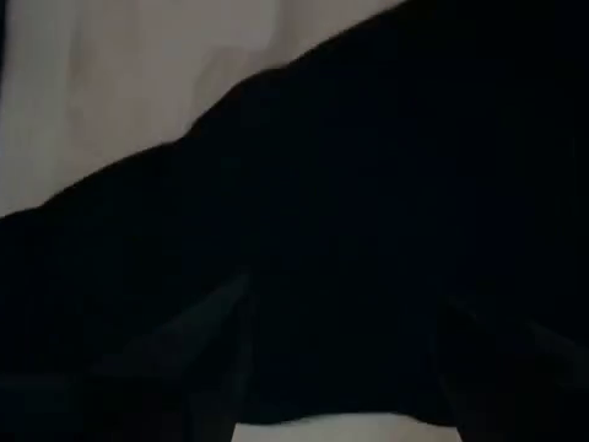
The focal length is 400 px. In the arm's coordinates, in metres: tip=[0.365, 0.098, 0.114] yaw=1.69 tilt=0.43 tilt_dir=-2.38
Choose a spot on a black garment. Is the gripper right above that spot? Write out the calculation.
Black garment: at (431, 166)
Going straight down, the gripper lands at: (376, 253)
Gap right in the picture ≈ 0.028 m
Gap up in the picture ≈ 0.047 m
Picture right, in the arm's axes = (cos(yaw), sin(yaw)) = (cos(1.69), sin(1.69)) = (-0.119, 0.993)
Picture up, in the arm's axes = (-sin(yaw), cos(yaw)) = (-0.993, -0.119)
Move = gap right * picture right + gap up * picture up = 0.028 * (-0.119, 0.993) + 0.047 * (-0.993, -0.119) = (-0.050, 0.022) m
Goal = tip + move = (0.365, 0.098) + (-0.050, 0.022) = (0.315, 0.120) m
Length of the move = sqrt((-0.050)^2 + 0.022^2) = 0.055 m
Lined up (within 0.02 m)? 0.055 >= 0.02, so no
